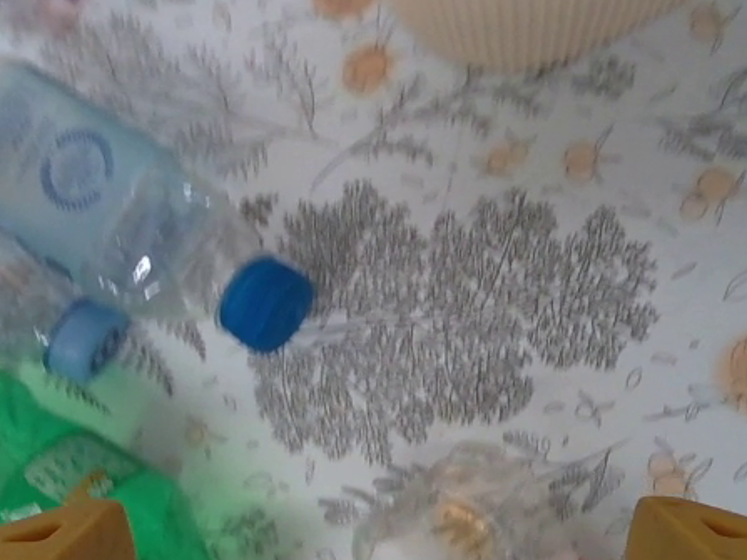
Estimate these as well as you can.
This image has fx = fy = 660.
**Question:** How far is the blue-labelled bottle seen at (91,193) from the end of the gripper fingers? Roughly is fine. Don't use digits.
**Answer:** one hundred seventy-six millimetres

